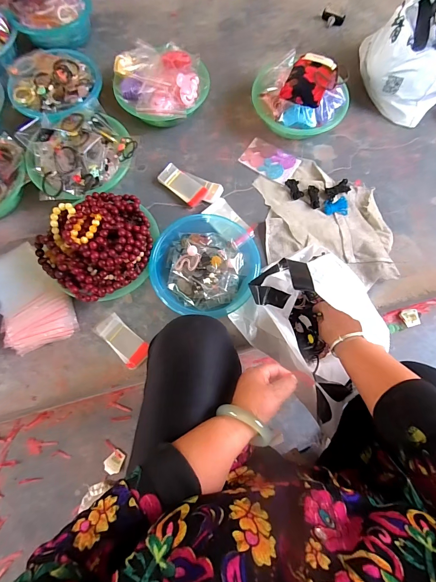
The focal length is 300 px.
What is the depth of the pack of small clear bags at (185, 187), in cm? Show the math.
Edge pixels: (163, 170), (202, 200)
Actual span ≈ 12.1 cm
Span in pixels = √((202 - 163)² + (200 - 170)²) = 49 px
Distance from the camera = focal length × actual span / span in pixels = 300 × 12.1 / 49 = 74.1 cm
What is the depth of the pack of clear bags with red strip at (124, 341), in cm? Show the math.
Edge pixels: (102, 320), (142, 363)
Actual span ≈ 12.5 cm
Span in pixels = √((142 - 102)² + (363 - 320)²) = 59 px
Distance from the camera = focal length × actual span / span in pixels = 300 × 12.5 / 59 = 63.6 cm
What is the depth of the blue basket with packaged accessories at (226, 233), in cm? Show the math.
Edge pixels: (148, 266), (261, 266)
Actual span ≈ 24.4 cm
Span in pixels = 261 - 148 = 113 px
Distance from the camera = focal length × actual span / span in pixels = 300 × 24.4 / 113 = 64.8 cm
